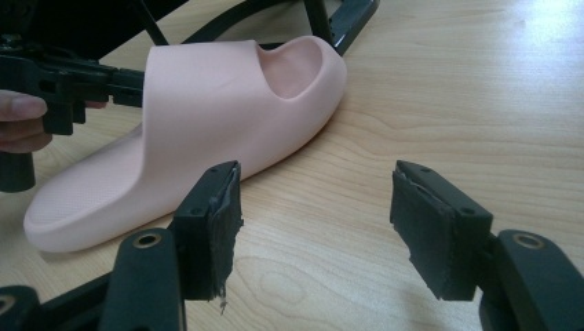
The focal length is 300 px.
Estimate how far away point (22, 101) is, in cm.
19.7
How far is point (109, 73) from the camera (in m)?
0.223
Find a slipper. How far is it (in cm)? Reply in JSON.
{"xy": [193, 124], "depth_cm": 17.8}
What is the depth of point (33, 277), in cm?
20.7
